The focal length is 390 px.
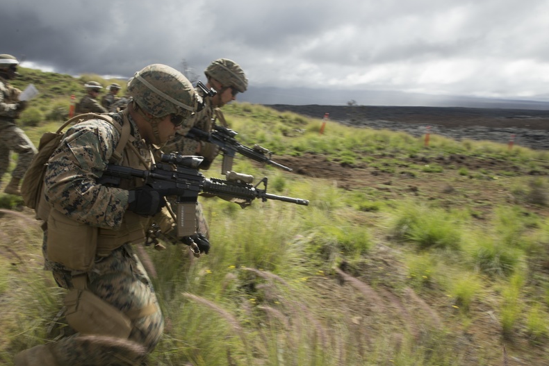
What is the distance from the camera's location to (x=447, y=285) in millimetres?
4340

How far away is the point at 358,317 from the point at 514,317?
1.46m

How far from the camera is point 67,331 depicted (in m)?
2.56

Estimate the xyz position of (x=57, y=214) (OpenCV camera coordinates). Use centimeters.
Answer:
(-125, 18, 217)

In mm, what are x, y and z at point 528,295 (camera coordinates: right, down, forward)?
(2745, 1224, 4464)

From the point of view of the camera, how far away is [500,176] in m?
12.2

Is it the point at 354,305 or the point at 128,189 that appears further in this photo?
the point at 354,305

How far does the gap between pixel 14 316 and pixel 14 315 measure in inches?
1.6

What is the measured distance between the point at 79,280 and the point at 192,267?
1163mm

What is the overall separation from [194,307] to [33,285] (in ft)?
4.05

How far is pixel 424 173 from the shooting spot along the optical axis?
11.7 meters

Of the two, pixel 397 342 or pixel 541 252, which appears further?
pixel 541 252

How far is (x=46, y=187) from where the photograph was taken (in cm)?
208

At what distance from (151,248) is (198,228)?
57cm

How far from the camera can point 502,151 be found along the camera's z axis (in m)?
18.2

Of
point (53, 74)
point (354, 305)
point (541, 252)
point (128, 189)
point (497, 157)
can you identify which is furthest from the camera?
point (53, 74)

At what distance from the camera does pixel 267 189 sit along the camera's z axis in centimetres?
766

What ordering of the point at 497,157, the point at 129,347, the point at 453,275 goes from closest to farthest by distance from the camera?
1. the point at 129,347
2. the point at 453,275
3. the point at 497,157

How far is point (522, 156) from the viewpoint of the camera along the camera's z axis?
17118 millimetres

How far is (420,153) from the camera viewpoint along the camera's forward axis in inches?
619

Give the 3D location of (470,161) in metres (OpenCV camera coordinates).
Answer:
(7.01, -0.77, 14.73)

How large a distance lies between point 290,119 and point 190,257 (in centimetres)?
2291

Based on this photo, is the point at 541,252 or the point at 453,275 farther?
the point at 541,252
